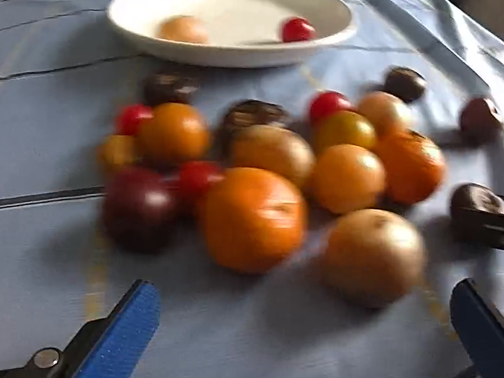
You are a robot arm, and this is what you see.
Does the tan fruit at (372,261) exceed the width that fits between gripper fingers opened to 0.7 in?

Yep.

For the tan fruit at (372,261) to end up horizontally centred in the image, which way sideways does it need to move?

left

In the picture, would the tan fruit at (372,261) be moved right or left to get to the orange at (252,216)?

left

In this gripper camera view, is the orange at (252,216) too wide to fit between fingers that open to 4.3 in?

Nope.

